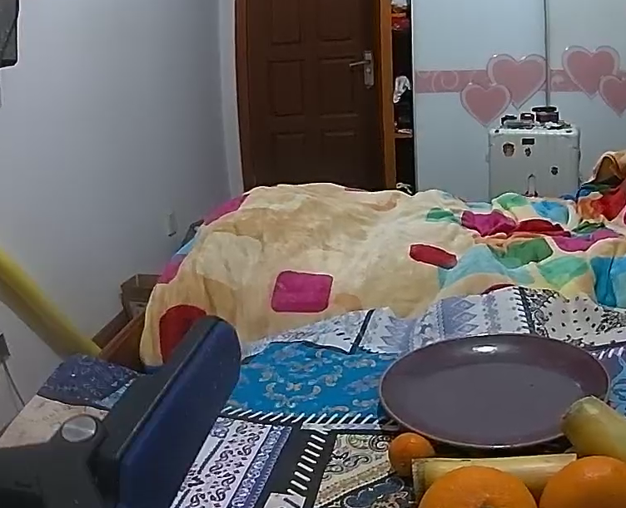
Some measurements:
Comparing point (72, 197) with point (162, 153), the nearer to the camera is point (72, 197).
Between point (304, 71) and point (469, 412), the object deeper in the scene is point (304, 71).
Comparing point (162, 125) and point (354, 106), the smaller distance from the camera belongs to point (162, 125).
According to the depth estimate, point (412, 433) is 1.2 ft from the camera.
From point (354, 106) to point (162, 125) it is 3.7 ft.
